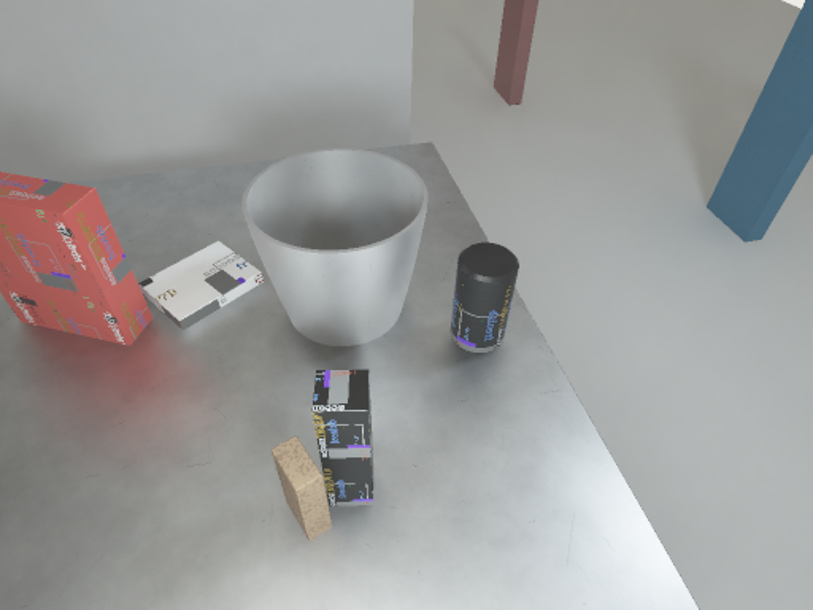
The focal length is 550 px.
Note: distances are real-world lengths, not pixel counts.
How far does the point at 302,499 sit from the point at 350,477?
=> About 2.1 inches
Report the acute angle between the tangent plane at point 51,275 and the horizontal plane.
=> About 90°
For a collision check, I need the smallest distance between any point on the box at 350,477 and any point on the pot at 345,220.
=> About 5.3 inches
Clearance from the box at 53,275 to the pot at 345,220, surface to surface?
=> About 5.5 inches
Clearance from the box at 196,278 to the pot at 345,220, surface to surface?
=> About 1.7 inches
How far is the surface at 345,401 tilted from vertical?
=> About 90°
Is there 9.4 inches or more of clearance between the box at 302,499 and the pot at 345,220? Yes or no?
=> No
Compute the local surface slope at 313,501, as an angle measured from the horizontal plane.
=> About 90°
